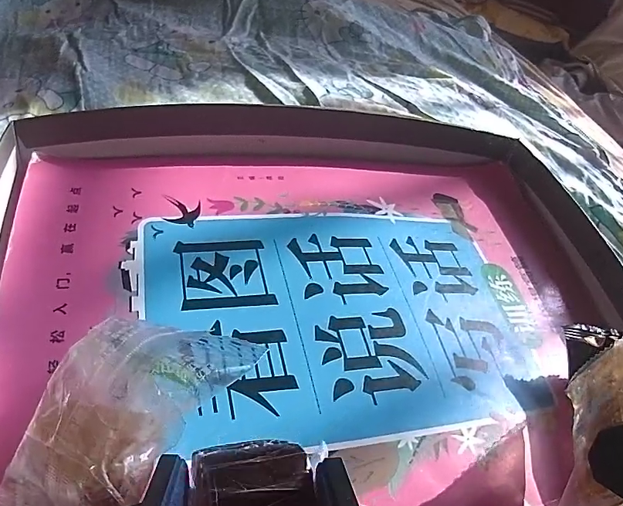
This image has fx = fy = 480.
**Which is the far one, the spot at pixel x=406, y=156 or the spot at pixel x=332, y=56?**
The spot at pixel x=332, y=56 is the more distant one.

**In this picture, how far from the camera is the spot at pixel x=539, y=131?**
Approximately 44.3 centimetres.

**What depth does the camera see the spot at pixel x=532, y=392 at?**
Looks like 18.2 centimetres.

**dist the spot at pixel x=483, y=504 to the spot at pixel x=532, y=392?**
Best guess: 6.0 centimetres.

